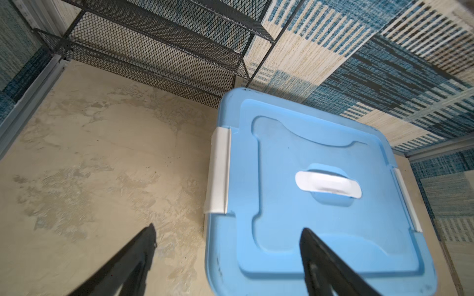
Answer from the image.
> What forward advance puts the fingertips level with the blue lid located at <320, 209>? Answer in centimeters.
Around 9.0 centimeters.
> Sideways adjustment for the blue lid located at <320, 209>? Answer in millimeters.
121 millimeters right.
